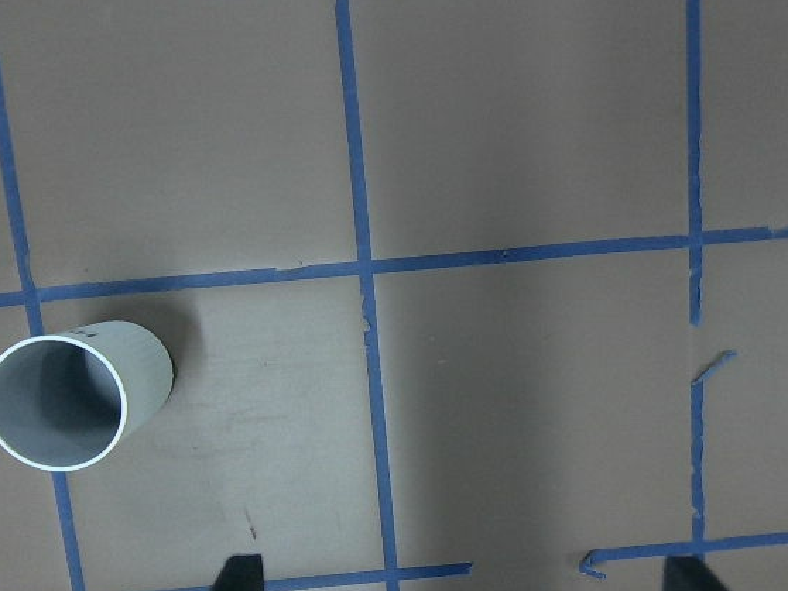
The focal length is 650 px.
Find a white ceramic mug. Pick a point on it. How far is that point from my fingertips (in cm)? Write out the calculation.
Where the fingertips would meet: at (458, 571), depth ≈ 16.0 cm
White ceramic mug: at (67, 394), depth ≈ 46.0 cm
Forward = object depth - fingertip depth = 46.0 - 16.0 = 30.0 cm
Right of the fingertips ≈ -25.2 cm
Down from the fingertips ≈ -1.7 cm
Straight-line distance = √(forward² + right² + down²) = √(30.0² + (-25.2)² + (-1.7)²) = 39.2 cm
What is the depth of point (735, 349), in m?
0.48
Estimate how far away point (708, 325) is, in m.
0.48
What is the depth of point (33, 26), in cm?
43.5
